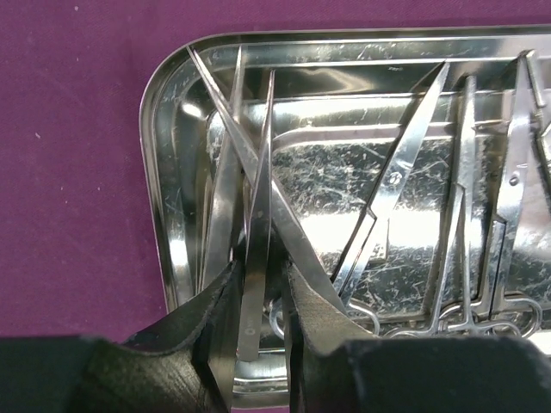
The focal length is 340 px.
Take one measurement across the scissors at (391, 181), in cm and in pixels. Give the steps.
True size: about 1.2 cm
Edges: (379, 176), (403, 187)
Size in pixels = sqrt((403 - 379)^2 + (187 - 176)^2) = 26 px
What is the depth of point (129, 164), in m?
0.14
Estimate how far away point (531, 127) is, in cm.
13.9
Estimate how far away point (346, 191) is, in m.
0.14
